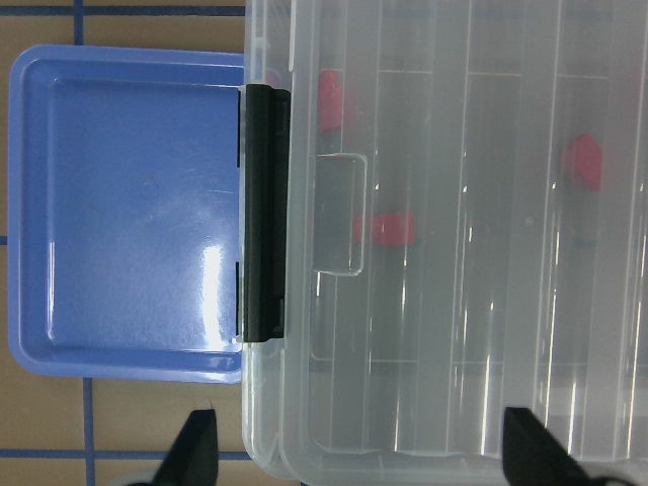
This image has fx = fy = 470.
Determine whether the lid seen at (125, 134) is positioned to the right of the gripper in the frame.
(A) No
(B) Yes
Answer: A
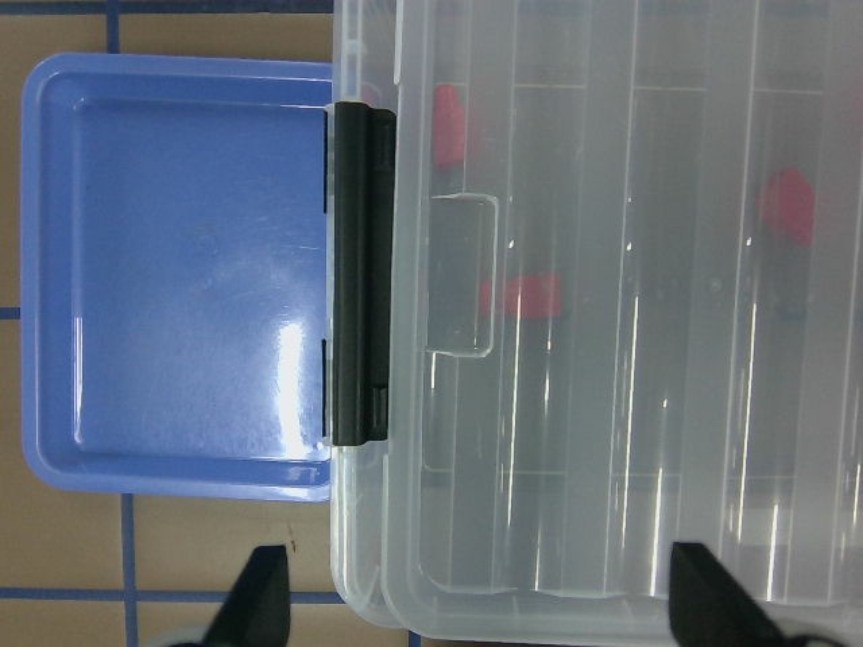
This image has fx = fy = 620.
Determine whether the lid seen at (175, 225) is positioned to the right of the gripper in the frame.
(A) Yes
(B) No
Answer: B
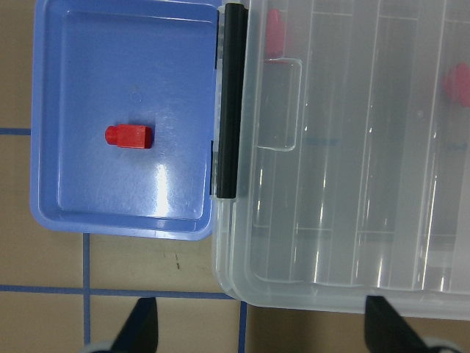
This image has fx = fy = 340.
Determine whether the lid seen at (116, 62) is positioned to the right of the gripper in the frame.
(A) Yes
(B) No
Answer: B
